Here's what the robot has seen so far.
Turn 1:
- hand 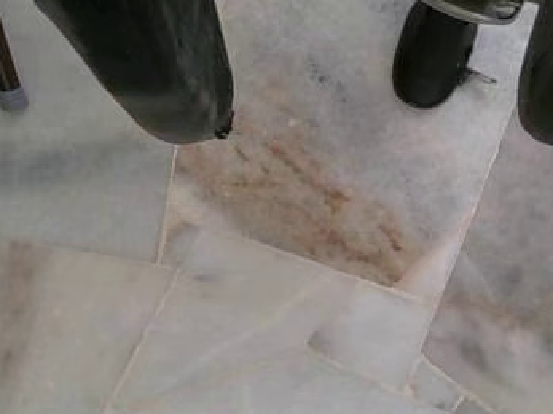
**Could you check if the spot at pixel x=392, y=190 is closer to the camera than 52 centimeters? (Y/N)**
N

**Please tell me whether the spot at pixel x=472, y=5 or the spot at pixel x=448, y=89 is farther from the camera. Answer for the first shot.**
The spot at pixel x=448, y=89

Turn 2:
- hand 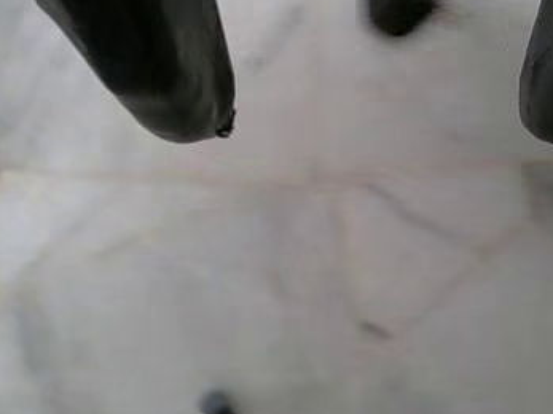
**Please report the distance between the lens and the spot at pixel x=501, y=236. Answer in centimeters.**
64.3 centimeters

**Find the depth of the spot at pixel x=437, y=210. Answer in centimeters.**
65.3 centimeters

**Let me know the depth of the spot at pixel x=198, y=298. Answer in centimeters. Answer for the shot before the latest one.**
67.7 centimeters

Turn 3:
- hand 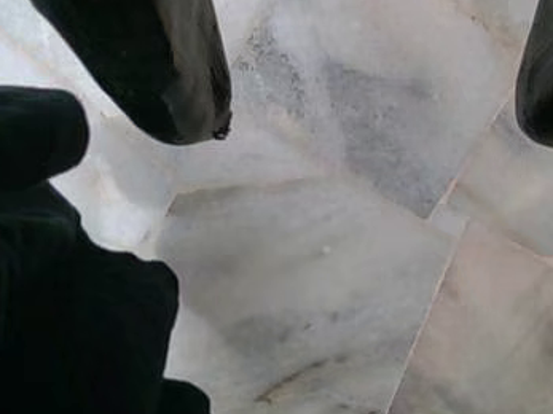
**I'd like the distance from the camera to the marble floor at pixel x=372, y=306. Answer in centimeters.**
69.8 centimeters

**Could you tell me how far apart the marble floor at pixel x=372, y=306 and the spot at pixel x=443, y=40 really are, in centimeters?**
29.6 centimeters

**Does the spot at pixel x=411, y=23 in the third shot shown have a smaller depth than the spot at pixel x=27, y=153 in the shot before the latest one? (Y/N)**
Y

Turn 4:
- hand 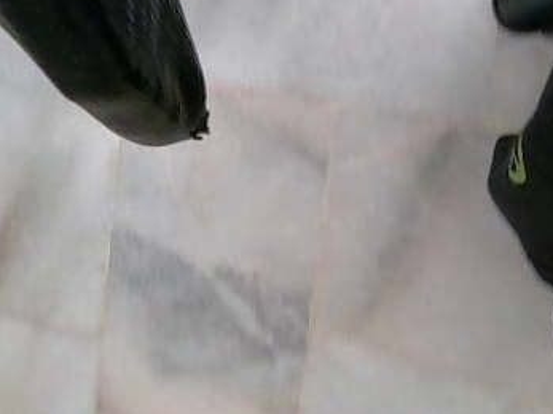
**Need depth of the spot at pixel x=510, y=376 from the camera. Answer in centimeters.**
65.3 centimeters

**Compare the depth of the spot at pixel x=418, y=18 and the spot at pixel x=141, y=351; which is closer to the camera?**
The spot at pixel x=418, y=18

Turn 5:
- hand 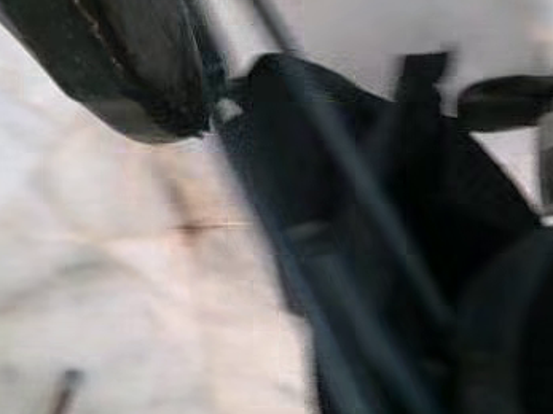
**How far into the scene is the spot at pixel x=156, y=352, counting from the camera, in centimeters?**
107.7 centimeters

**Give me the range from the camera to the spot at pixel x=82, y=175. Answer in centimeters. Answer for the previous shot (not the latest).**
77.7 centimeters

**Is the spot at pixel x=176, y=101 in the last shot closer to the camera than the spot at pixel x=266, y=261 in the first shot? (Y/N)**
Y

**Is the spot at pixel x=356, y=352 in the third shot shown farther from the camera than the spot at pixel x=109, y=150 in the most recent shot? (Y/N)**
N

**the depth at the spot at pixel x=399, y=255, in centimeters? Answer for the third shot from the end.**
68.9 centimeters

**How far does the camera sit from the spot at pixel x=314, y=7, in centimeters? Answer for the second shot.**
66.4 centimeters

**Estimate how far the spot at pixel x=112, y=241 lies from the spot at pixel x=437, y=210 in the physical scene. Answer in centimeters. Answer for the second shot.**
35.6 centimeters

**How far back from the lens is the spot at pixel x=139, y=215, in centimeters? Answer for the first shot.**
67.7 centimeters

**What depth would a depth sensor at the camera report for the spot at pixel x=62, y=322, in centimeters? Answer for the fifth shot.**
107.4 centimeters

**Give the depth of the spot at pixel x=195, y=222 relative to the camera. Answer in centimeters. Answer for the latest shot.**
96.5 centimeters

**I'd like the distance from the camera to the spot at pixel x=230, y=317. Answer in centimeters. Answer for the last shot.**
102.8 centimeters

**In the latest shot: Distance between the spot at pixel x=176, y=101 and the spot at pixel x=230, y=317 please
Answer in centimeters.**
96.0 centimeters

